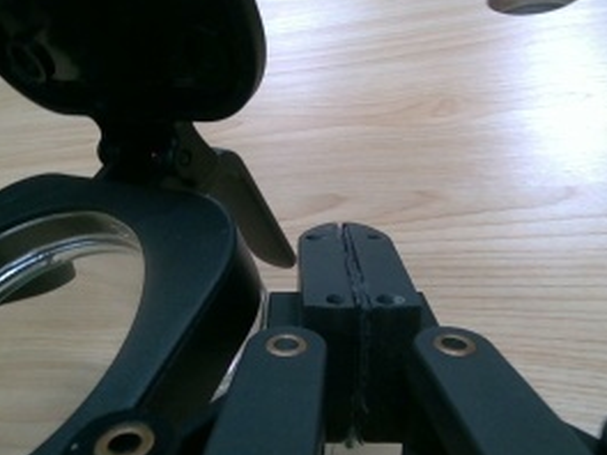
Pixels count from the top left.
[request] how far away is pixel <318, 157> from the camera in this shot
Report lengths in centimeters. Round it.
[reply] About 23 cm
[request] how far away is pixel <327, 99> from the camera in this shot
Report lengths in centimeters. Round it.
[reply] About 26 cm
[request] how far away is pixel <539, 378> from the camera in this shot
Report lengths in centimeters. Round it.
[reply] About 13 cm
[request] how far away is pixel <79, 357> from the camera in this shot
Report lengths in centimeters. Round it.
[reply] About 18 cm
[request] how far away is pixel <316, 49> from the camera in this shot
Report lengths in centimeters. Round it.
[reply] About 31 cm
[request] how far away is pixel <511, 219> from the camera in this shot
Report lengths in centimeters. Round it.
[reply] About 17 cm
